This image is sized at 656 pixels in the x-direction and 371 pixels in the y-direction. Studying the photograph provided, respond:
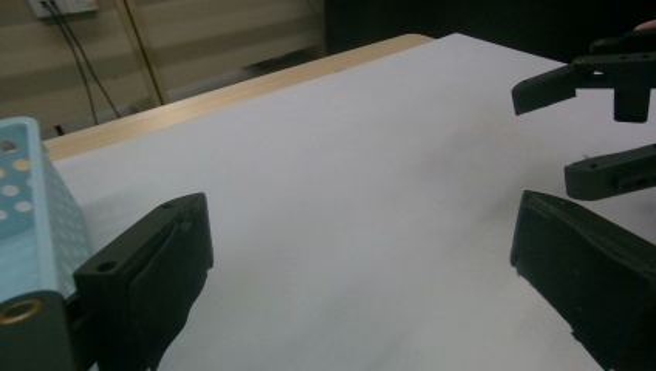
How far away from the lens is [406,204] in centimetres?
27.9

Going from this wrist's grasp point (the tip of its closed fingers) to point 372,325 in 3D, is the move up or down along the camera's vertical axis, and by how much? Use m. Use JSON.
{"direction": "down", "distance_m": 0.077}

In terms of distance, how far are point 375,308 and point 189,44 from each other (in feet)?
4.811

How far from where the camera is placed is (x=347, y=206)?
0.916 ft

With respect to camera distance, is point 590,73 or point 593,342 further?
point 590,73

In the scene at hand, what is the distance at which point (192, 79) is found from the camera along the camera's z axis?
1459 mm

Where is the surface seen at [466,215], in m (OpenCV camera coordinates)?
(0.111, 0.024, 0.269)

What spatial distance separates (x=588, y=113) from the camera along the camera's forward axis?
1.267ft

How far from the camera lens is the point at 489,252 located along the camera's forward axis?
0.793 feet

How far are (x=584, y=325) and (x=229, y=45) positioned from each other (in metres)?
1.635

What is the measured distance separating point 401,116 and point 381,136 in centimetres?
5.0

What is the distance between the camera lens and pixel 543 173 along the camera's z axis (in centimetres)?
30.8

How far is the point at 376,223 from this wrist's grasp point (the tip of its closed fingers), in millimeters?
156

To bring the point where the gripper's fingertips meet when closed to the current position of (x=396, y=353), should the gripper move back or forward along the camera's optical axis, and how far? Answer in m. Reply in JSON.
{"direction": "forward", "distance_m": 0.076}

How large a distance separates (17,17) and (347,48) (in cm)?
115.4

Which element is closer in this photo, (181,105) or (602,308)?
(602,308)

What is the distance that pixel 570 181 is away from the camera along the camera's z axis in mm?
174

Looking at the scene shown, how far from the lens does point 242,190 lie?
295mm

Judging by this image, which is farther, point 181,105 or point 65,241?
point 181,105

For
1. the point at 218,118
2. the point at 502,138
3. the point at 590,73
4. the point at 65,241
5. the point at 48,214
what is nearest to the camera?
the point at 48,214

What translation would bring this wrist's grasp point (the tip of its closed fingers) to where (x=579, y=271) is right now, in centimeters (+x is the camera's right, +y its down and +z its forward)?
(4.4, 1.1, -4.3)

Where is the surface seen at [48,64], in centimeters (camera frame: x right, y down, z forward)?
(-91.7, -39.9, 109.2)

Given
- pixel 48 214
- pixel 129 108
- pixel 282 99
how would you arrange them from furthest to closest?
1. pixel 129 108
2. pixel 282 99
3. pixel 48 214

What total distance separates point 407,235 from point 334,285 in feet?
0.229

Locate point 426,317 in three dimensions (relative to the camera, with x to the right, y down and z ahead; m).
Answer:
(0.060, 0.081, 0.206)

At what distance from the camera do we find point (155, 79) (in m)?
1.359

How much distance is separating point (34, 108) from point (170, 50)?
507 mm
